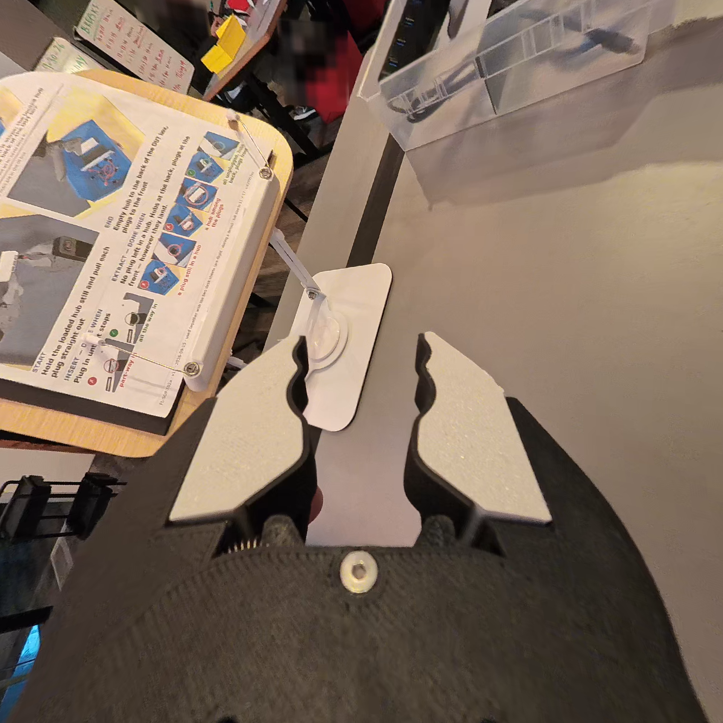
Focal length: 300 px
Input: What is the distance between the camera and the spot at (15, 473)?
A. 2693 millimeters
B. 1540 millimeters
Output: A. 2693 millimeters
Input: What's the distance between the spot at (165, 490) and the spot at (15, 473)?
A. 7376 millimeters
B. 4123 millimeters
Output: B. 4123 millimeters
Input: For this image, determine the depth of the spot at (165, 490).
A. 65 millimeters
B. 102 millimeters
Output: A. 65 millimeters
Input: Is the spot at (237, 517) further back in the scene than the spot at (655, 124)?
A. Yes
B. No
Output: B. No
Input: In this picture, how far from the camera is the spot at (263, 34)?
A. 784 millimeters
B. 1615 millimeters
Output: B. 1615 millimeters
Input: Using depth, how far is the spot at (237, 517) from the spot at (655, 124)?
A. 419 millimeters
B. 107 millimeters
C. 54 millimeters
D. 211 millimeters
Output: A. 419 millimeters
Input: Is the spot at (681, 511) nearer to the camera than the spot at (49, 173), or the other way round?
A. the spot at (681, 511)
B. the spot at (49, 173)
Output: A. the spot at (681, 511)
